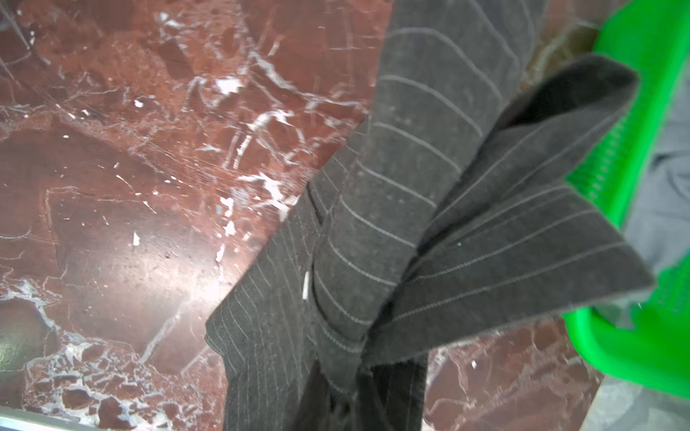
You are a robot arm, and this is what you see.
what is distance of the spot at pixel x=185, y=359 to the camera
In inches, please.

Approximately 9.6 in.

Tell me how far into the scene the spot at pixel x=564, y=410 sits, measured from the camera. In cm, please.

Somewhere near 32.9 cm.

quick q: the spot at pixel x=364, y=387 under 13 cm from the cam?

Yes.

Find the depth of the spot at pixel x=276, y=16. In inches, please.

Roughly 8.8 in.

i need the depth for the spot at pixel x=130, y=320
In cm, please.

I'd say 23.2 cm.

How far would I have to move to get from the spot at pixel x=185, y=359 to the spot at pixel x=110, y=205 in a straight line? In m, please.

I get 0.155 m.

